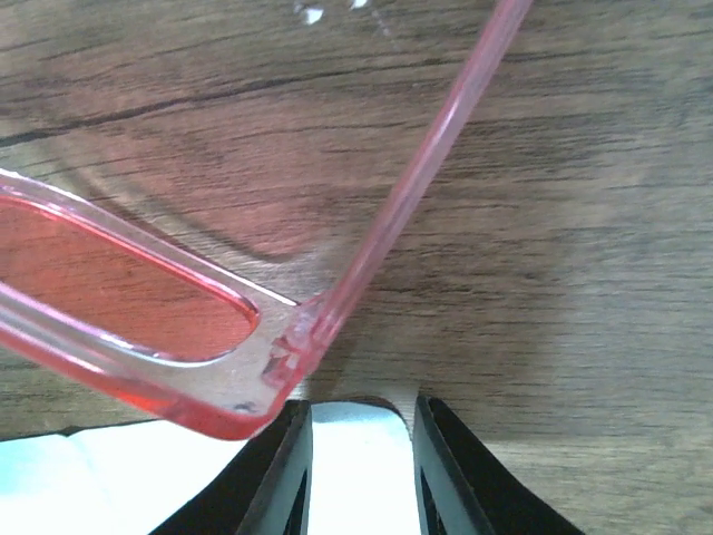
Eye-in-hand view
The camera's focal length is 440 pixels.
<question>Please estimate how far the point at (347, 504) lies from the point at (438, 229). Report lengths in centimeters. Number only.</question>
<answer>7.5</answer>
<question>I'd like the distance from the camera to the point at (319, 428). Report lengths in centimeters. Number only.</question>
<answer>10.2</answer>
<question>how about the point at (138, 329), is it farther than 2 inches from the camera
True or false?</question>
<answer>True.</answer>
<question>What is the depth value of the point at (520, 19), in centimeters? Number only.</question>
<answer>6.7</answer>
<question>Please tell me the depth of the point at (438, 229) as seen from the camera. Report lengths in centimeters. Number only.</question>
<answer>8.1</answer>
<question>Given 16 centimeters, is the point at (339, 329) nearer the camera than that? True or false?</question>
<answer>True.</answer>
